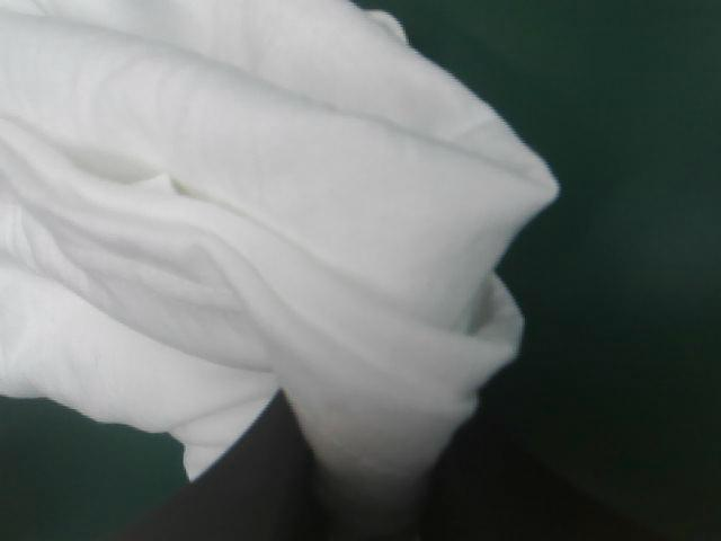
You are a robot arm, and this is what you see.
At what distance from the camera does pixel column 512, row 265 appear? [cm] About 10.7 centimetres.
At what distance from the camera does pixel column 568, row 189 appear? [cm] About 9.8 centimetres.
At what distance from the camera does pixel column 599, row 246 appear? [cm] About 9.6 centimetres.
At what distance from the camera does pixel column 533, row 308 appear? [cm] About 10.5 centimetres.
